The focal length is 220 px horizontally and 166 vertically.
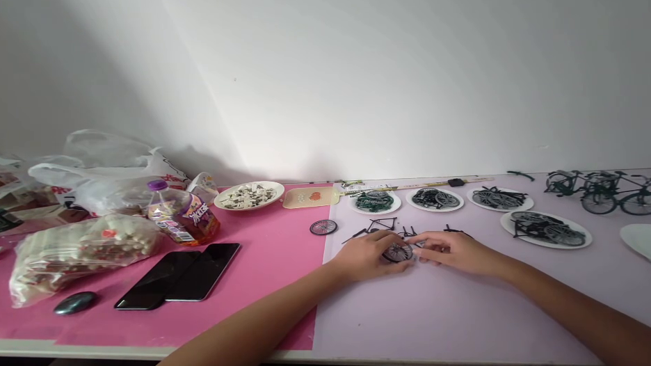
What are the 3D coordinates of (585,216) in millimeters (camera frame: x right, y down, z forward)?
(607, 105, 459)

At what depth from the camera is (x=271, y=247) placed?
48.0cm

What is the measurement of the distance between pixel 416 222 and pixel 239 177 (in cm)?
66.1

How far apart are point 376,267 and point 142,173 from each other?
697 millimetres

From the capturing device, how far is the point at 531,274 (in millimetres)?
262

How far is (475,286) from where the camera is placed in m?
0.29

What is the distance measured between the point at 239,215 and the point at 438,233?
523 millimetres

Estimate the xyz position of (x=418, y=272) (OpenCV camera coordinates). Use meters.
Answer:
(0.160, 0.206, 0.345)

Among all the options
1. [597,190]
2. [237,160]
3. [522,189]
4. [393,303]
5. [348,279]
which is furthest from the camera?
[237,160]

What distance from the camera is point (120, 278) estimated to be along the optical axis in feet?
1.48

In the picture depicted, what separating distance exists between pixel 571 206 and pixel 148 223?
1.04 metres

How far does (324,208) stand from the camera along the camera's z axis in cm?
62.2

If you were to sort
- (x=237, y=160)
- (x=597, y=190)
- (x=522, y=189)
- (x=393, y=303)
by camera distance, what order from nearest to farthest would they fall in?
(x=393, y=303)
(x=597, y=190)
(x=522, y=189)
(x=237, y=160)

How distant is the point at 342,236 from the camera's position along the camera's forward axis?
0.49 meters

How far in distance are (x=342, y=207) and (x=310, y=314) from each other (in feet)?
1.18

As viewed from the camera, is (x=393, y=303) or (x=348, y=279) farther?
(x=348, y=279)

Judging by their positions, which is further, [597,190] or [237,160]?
[237,160]

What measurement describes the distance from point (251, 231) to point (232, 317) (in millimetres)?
305

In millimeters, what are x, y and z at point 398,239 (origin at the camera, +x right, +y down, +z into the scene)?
(136, 140, 381)

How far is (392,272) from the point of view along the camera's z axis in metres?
0.35

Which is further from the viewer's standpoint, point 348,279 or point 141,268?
point 141,268

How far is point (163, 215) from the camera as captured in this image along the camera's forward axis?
1.500 feet

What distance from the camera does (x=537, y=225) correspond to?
0.43 m
